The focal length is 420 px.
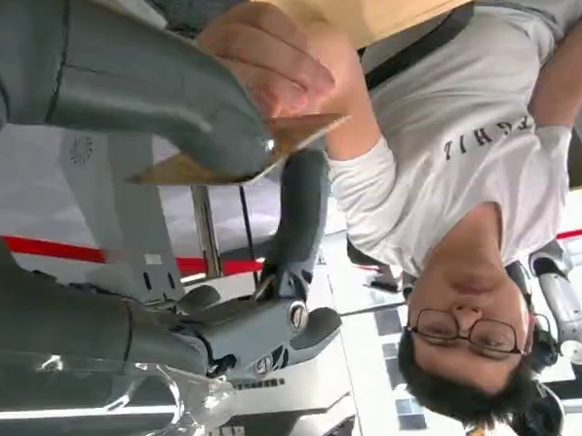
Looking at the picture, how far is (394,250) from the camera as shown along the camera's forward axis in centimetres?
73.8

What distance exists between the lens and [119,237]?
1.134 meters

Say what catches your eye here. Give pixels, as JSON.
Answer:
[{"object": "card", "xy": [292, 135]}]

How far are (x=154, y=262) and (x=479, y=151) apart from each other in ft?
2.912

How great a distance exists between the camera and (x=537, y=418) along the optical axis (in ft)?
4.992

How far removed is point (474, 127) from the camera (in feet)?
2.429

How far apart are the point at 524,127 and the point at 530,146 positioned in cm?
4.4

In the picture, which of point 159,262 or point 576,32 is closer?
point 576,32

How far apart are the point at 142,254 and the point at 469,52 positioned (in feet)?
3.043

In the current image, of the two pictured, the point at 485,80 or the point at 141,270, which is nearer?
the point at 485,80

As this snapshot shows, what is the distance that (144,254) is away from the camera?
46.48 inches

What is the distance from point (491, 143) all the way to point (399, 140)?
149 mm

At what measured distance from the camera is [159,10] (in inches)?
55.82

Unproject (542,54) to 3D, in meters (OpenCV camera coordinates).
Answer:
(0.482, -0.317, 0.852)

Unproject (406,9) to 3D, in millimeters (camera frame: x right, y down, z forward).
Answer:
(140, -258, 531)

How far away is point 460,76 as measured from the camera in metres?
0.757

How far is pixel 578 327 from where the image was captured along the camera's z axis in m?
1.449
